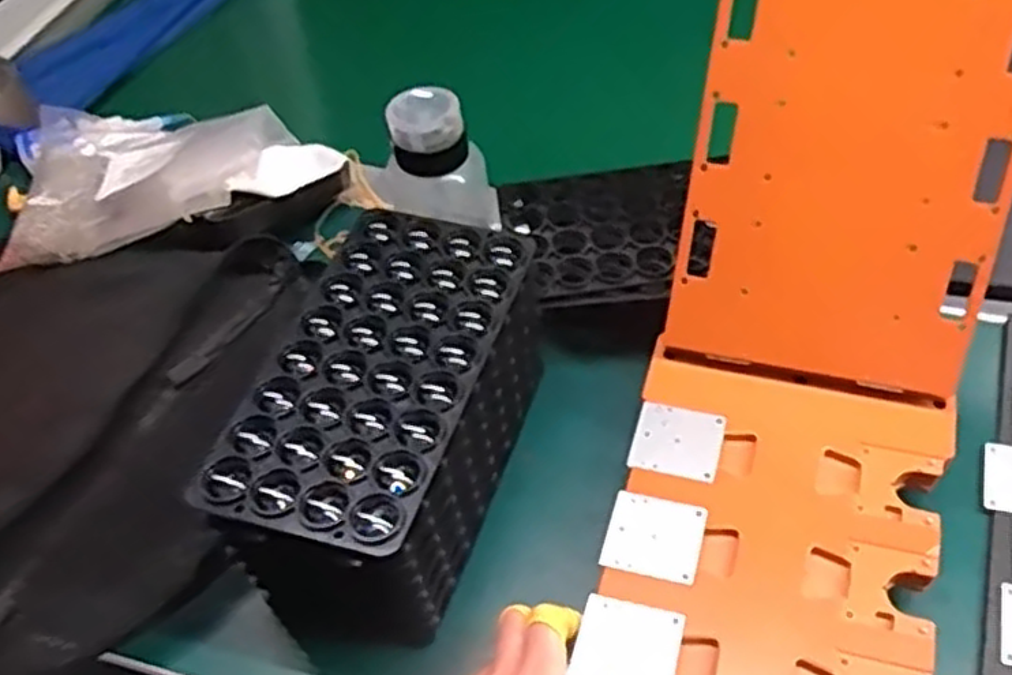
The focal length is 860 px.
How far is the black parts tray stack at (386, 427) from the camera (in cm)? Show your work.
Endpoints: (475, 228), (296, 637)
Real span ≈ 23.5 cm
Span in the image = √((475 − 296)² + (637 − 228)²) = 446 px
Depth = focal length × real span ÷ span in the image = 860 × 23.5 ÷ 446 = 45.3 cm
